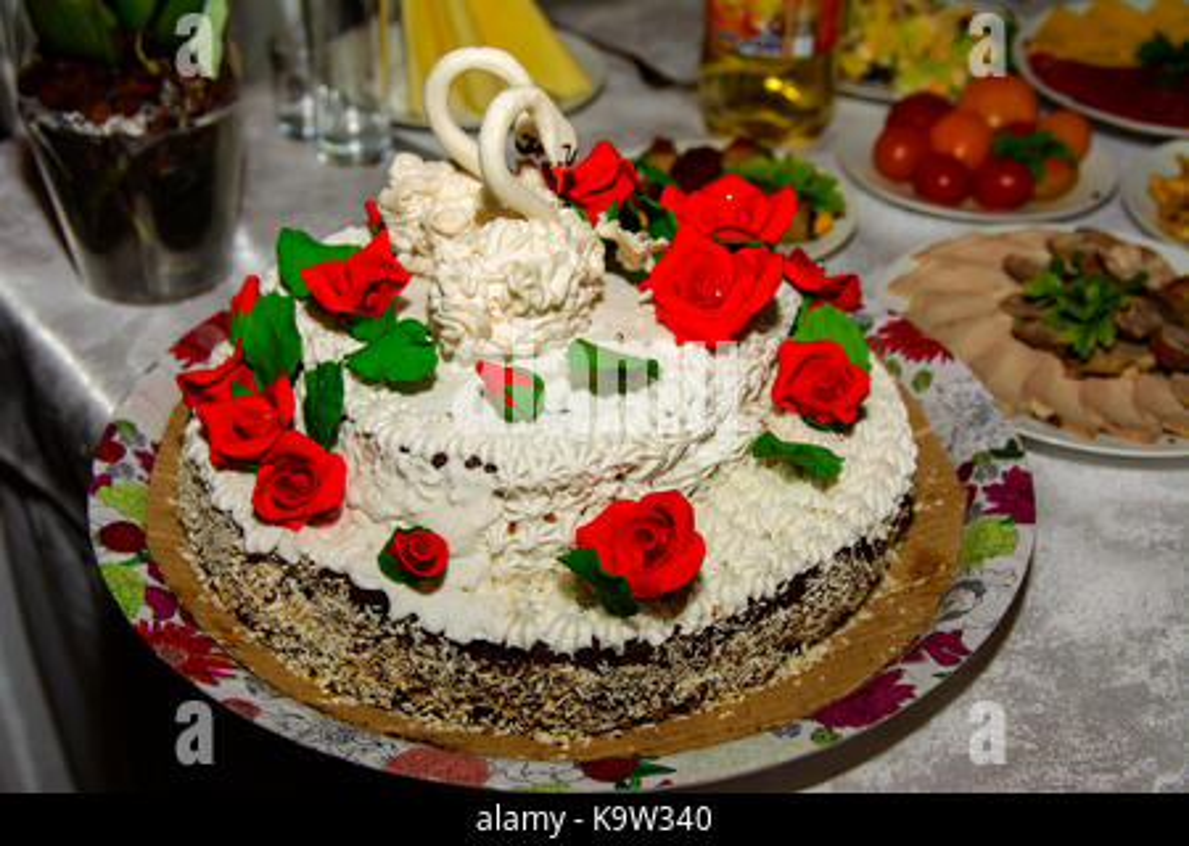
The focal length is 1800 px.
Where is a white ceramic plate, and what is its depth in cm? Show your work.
Pixel: (968, 210)
Opposite edges: (838, 162), (1105, 199)
Size in pixels = √((1105 - 838)² + (199 - 162)²) = 270 px
Physical size ≈ 17.3 cm
Distance from the camera = focal length · physical size / size in pixels = 1800 · 17.3 / 270 = 115.3 cm
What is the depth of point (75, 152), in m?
0.958
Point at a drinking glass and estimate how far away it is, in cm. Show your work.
Pixel: (291, 85)
Opposite edges: (286, 30), (297, 138)
Size in pixels = √((297 - 286)² + (138 - 30)²) = 109 px
Physical size ≈ 7.3 cm
Distance from the camera = focal length · physical size / size in pixels = 1800 · 7.3 / 109 = 120.6 cm
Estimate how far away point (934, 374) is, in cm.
91.7
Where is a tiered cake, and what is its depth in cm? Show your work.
Pixel: (542, 442)
Opposite edges: (183, 458), (907, 432)
Size in pixels = √((907 - 183)² + (458 - 432)²) = 724 px
Physical size ≈ 31.0 cm
Distance from the camera = focal length · physical size / size in pixels = 1800 · 31.0 / 724 = 77.1 cm
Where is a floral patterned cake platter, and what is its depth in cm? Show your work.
Pixel: (812, 733)
Opposite edges: (114, 598), (1026, 567)
Size in pixels = √((1026 - 114)² + (598 - 567)²) = 913 px
Physical size ≈ 40.3 cm
Distance from the camera = focal length · physical size / size in pixels = 1800 · 40.3 / 913 = 79.5 cm
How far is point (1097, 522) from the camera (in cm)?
89.0
